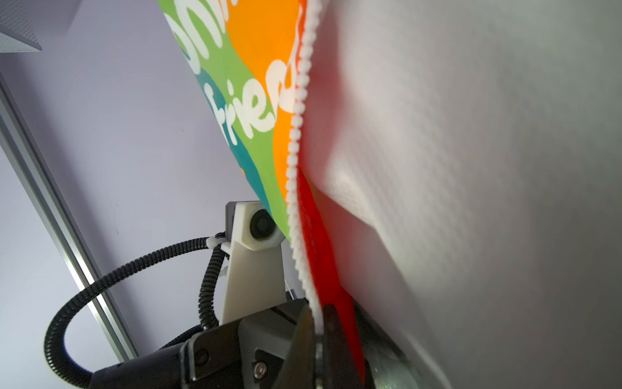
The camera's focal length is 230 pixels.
Operator: The surface at column 292, row 63 and the surface at column 105, row 138: which is further from the camera? Tell me briefly.
Robot: the surface at column 105, row 138
Operator: Tell me how far into the scene the surface at column 237, row 298 sits, measured from the camera. Measure in cm. Tell me briefly.
Robot: About 16.1 centimetres.
Operator: Measure the straight-line distance from the surface at column 237, row 298 to the surface at column 142, row 142. Measure in cm. Tell me briefly.
Robot: Around 47.5 centimetres, point to point.
Operator: Give the 3D distance separating the surface at column 178, row 108 and the surface at column 297, row 68. Measure in cm. Tell me briefly.
Robot: approx 52.7 centimetres
